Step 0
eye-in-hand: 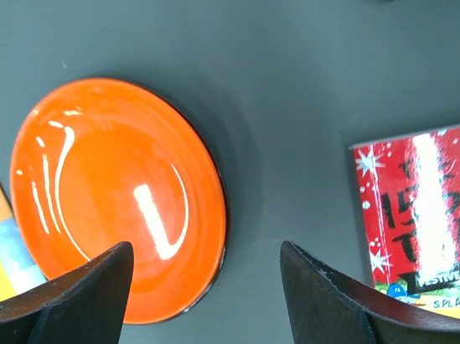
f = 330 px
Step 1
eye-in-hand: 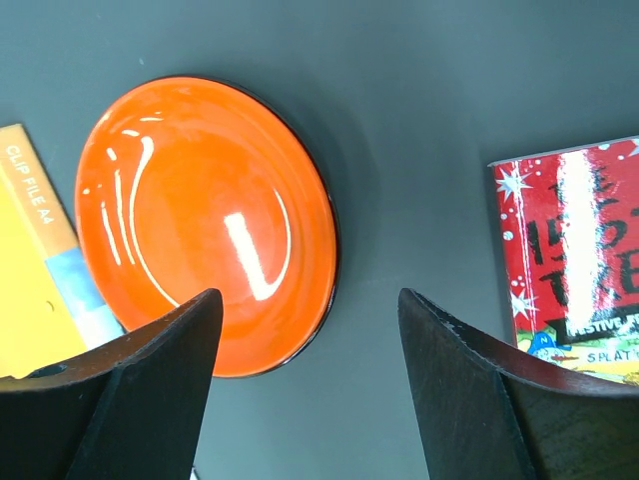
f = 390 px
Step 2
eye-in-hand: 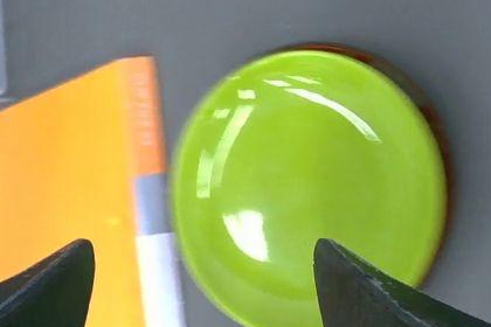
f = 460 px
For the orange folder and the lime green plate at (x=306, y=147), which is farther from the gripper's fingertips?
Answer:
the orange folder
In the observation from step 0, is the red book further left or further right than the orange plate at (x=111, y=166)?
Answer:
right
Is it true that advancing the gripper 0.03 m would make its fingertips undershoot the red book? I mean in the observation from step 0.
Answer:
no
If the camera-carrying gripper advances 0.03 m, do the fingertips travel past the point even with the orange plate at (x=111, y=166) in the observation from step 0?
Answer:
no
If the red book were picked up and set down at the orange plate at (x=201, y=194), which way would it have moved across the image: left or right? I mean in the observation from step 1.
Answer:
left
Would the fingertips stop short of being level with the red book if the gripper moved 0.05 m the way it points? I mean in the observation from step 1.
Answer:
no
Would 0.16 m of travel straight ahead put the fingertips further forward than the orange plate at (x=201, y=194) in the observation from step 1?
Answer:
yes
